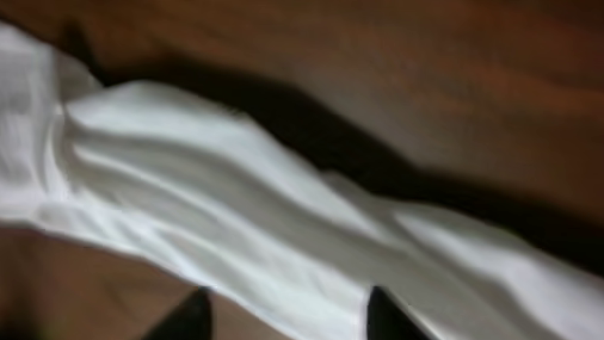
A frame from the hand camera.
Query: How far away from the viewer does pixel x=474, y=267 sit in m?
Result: 0.192
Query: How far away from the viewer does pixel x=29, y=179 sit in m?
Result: 0.260
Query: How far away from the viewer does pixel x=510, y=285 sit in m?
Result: 0.187
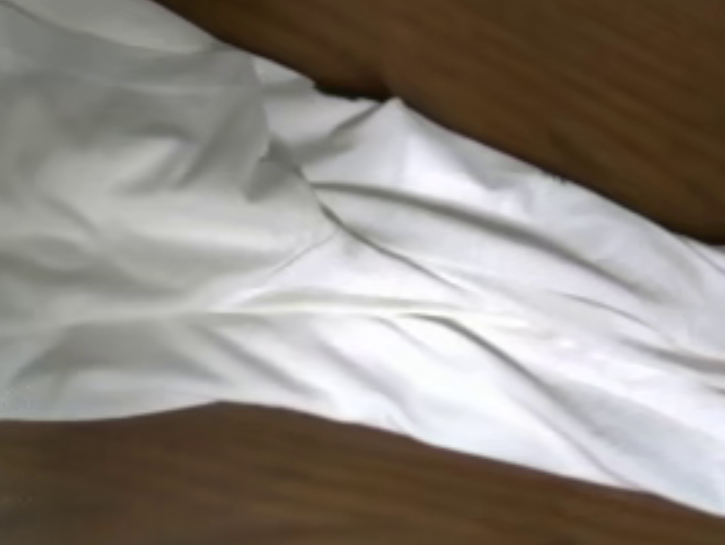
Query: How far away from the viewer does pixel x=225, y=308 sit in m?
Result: 0.331
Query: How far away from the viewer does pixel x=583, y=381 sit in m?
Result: 0.393
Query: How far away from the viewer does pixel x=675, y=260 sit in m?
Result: 0.411
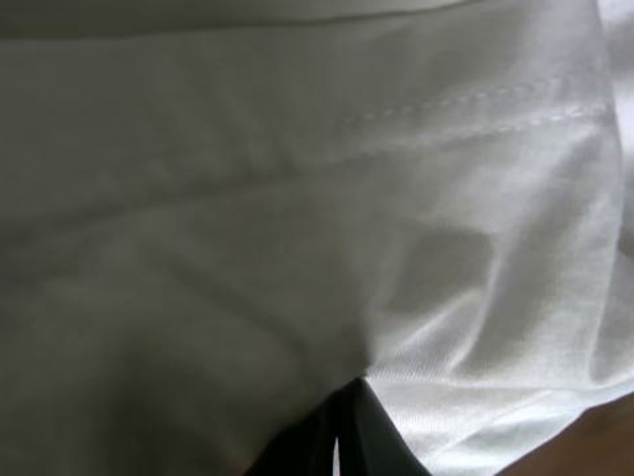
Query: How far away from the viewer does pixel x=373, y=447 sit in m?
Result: 0.060
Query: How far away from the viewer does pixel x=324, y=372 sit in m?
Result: 0.097
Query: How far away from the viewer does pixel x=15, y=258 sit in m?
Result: 0.072
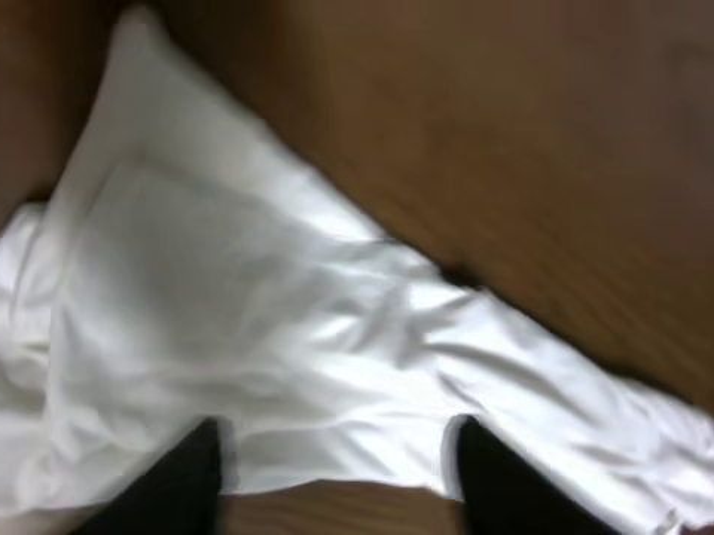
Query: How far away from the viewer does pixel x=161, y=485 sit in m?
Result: 0.064
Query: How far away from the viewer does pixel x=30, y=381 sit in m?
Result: 0.188
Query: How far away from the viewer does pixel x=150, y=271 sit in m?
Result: 0.198
